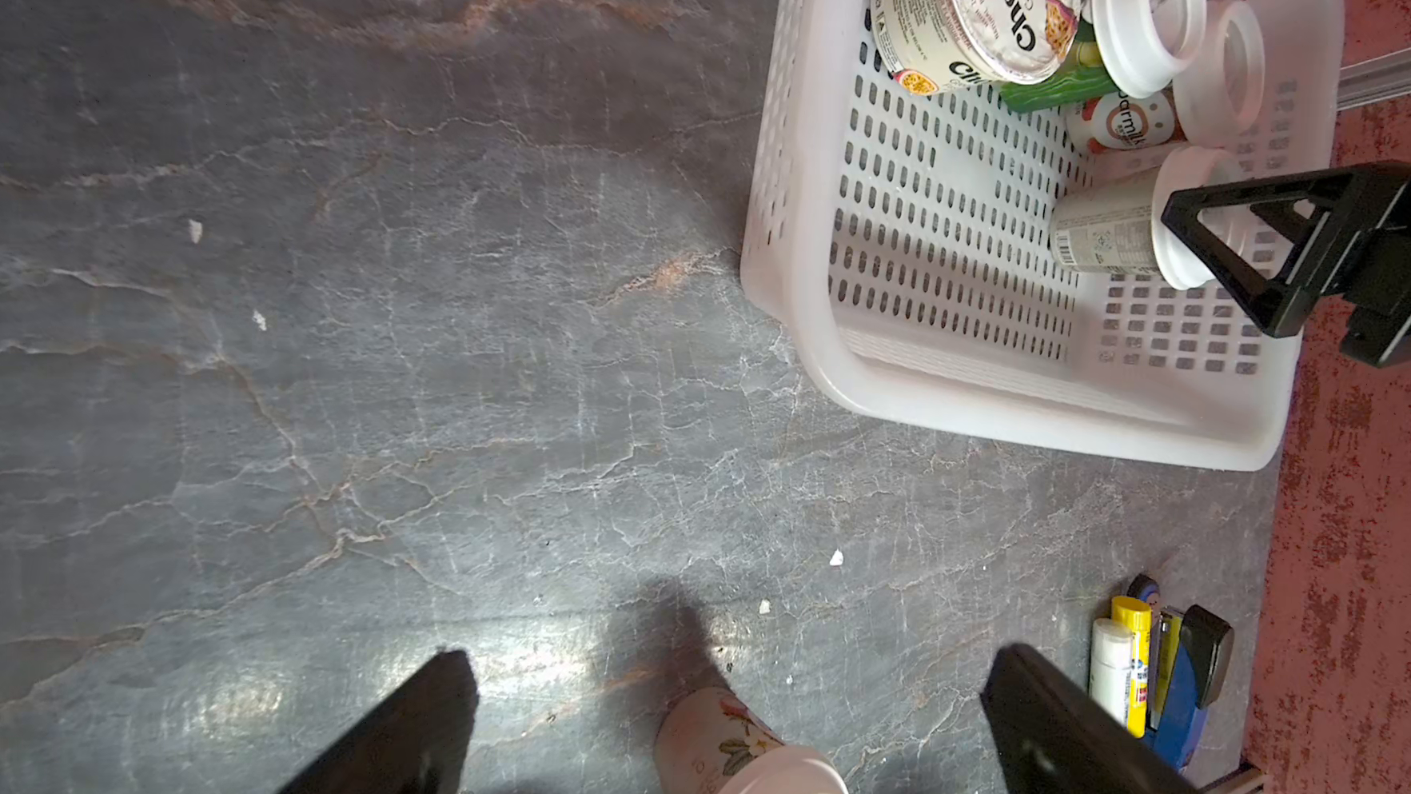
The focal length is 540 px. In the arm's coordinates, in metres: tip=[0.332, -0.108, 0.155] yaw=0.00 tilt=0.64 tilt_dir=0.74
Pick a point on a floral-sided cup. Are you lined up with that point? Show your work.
Floral-sided cup: pixel (742, 774)
Going straight down, the gripper lands at: (562, 481)
Gap right in the image ≈ 0.049 m
Gap up in the image ≈ -0.094 m
Image right, in the arm's axes = (cos(yaw), sin(yaw)) = (cos(0.00), sin(0.00)) = (1.000, 0.000)
Image up, in the arm's axes = (-sin(yaw), cos(yaw)) = (0.000, 1.000)
Move = gap right · image right + gap up · image up = 0.049 · (1.000, 0.000) + (-0.094) · (0.000, 1.000) = (0.049, -0.094) m
New position = tip + move = (0.332, -0.108) + (0.049, -0.094) = (0.381, -0.202) m
Length of the move = √(0.049² + (-0.094)²) = 0.106 m
Lined up (within 0.02 m)? 0.106 ≥ 0.02, so no
